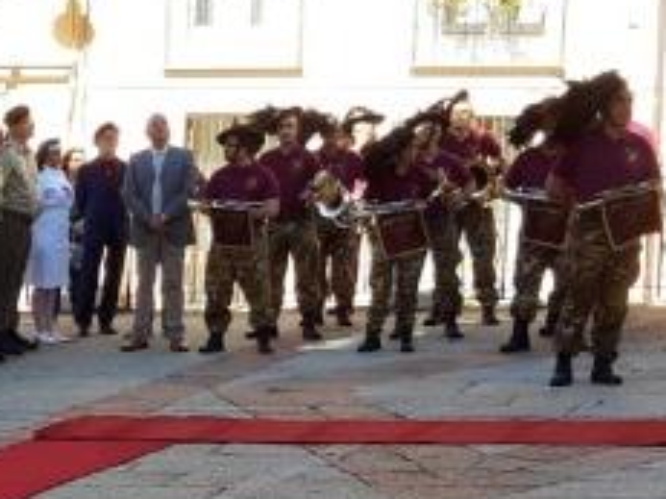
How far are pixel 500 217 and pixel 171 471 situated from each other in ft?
29.7

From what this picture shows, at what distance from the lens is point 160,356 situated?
13765 millimetres

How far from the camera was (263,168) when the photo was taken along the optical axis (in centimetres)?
1359

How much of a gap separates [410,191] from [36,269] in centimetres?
354

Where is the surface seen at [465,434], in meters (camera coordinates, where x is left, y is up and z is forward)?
(-0.70, -0.98, 9.92)

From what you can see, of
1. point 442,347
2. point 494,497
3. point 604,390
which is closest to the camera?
point 494,497

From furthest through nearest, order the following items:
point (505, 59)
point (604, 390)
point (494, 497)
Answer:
point (505, 59)
point (604, 390)
point (494, 497)

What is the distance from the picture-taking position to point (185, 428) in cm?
1027

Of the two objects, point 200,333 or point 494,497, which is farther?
point 200,333

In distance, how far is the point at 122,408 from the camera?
11.3 metres

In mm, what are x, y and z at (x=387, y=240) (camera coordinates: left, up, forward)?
(-388, 63, 13302)

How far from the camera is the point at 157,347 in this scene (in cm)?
1431

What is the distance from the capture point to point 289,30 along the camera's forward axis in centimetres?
1912

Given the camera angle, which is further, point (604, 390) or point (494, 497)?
point (604, 390)

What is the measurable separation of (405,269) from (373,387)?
1895 mm

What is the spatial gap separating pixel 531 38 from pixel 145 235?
6.03 m

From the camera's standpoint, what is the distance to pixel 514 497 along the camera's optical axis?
834 centimetres

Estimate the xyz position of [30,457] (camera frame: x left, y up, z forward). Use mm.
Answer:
(1607, -1105, 9713)

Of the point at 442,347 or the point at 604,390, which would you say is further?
the point at 442,347

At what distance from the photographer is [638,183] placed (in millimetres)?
11128

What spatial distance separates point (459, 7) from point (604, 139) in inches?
297

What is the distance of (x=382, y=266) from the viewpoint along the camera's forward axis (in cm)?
1348

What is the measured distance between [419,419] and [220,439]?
1.21 m
